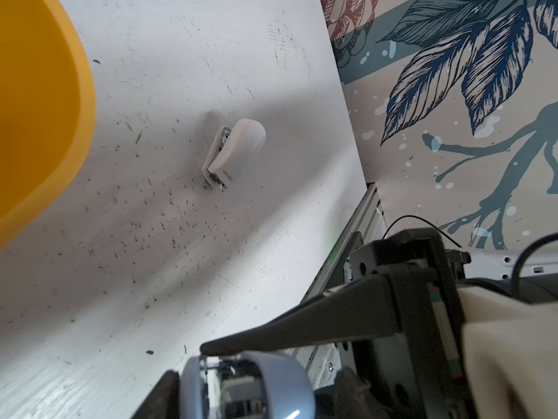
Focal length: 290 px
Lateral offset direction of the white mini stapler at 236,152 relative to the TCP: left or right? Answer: Left!
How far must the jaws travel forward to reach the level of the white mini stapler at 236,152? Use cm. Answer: About 16.2 cm, forward only.
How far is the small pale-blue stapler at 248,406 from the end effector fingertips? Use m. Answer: Something like 0.013 m.
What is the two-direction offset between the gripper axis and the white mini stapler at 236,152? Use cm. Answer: The gripper should go 1.3 cm to the left and 2.6 cm up.
